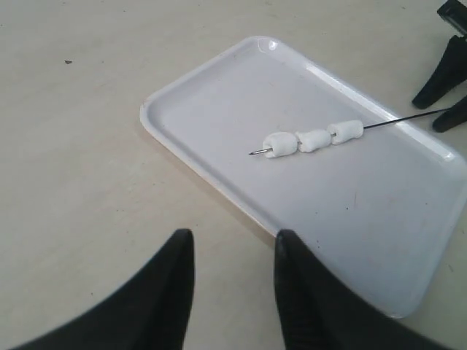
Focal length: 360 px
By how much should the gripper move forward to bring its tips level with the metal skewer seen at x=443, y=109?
275 mm
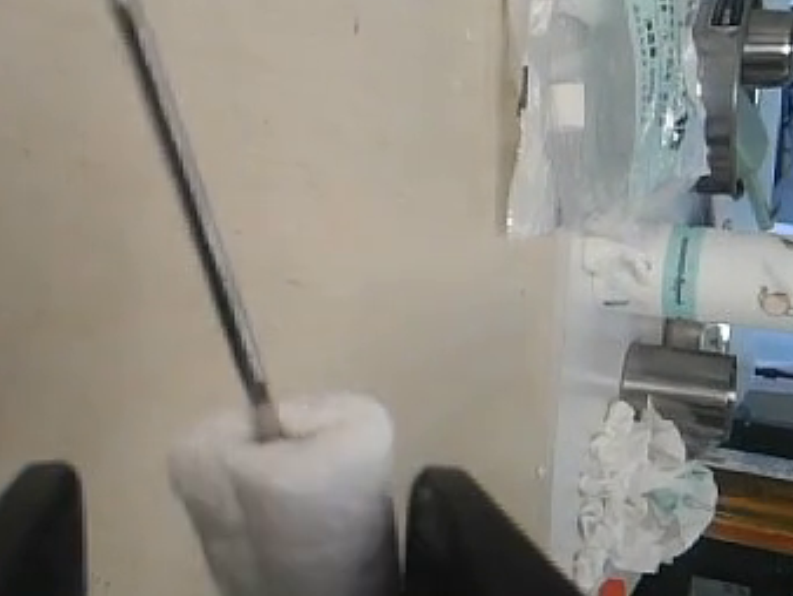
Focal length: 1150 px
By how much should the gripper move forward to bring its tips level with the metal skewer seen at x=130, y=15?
204 mm
